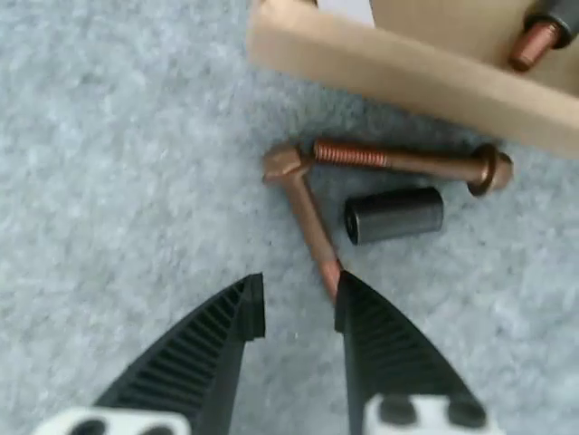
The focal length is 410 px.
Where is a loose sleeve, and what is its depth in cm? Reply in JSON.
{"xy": [393, 215], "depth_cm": 15.1}
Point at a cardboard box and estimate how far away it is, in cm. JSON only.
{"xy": [407, 76], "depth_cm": 9.8}
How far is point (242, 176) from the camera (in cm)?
15.7
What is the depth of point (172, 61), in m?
0.144
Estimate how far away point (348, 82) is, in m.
0.134
